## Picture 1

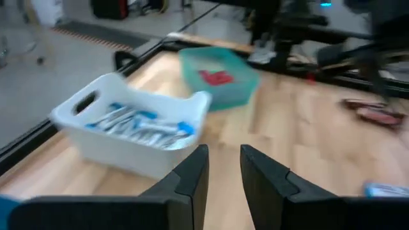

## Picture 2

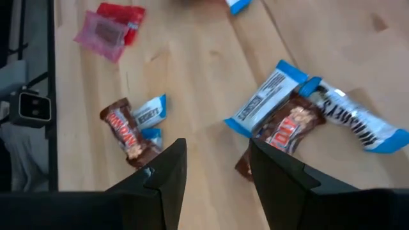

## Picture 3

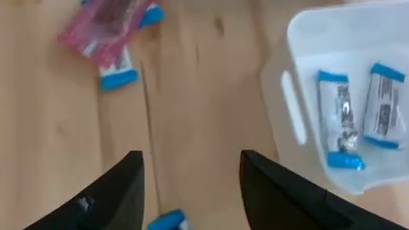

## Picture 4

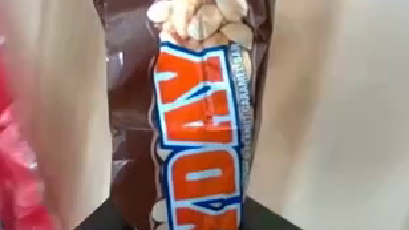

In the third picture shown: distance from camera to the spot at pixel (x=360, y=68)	345 mm
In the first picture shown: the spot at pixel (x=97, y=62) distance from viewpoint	2296 mm
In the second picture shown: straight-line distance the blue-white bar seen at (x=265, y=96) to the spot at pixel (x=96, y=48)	293 mm
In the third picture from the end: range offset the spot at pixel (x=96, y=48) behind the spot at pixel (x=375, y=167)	172 mm
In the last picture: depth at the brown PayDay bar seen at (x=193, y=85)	68 mm
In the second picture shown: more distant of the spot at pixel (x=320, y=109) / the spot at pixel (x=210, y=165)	the spot at pixel (x=210, y=165)
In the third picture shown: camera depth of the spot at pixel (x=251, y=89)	321 mm
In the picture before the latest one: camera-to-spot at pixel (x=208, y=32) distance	328 mm
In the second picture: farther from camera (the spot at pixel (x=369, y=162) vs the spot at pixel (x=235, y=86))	the spot at pixel (x=235, y=86)
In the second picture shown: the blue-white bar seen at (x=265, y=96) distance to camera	210 mm
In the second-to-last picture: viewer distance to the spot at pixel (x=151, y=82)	303 mm
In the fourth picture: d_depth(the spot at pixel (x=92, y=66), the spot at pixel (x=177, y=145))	63 mm
